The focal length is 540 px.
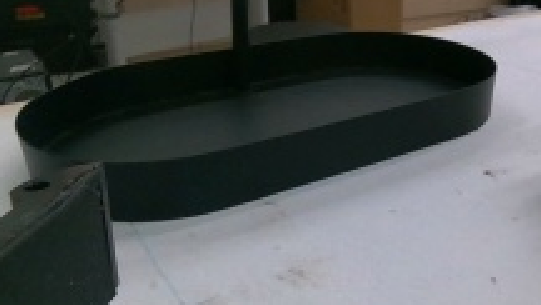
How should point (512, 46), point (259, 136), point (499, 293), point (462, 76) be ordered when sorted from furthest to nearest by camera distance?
point (512, 46) > point (462, 76) > point (259, 136) > point (499, 293)

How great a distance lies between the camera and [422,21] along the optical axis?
3.135 metres

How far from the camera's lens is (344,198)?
0.257m

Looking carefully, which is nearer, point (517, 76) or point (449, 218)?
point (449, 218)

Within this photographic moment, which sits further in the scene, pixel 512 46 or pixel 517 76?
pixel 512 46

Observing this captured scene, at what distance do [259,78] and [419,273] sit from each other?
244mm

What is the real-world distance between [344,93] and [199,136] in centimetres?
11.9

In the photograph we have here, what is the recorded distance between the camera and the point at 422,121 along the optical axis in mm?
297

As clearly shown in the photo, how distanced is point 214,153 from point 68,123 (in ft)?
0.446

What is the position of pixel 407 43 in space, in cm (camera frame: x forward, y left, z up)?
(42.1, -10.8, 8.6)

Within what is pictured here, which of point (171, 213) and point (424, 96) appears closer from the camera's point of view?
point (171, 213)

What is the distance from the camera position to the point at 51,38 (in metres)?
2.516

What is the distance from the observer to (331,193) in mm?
266

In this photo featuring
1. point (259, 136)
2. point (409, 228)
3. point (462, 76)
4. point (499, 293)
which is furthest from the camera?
point (462, 76)

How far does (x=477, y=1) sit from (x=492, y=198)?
3355mm

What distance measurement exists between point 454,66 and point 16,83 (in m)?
1.467

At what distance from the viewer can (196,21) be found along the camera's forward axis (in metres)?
2.221

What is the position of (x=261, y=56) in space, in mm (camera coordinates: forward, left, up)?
(409, 6, 72)

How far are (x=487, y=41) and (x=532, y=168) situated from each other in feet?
1.043

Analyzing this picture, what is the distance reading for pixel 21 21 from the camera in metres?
2.464

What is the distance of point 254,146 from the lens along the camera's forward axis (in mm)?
247

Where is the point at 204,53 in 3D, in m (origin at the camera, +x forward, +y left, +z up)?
(0.386, 0.046, 0.069)

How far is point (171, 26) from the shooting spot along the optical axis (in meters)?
2.179
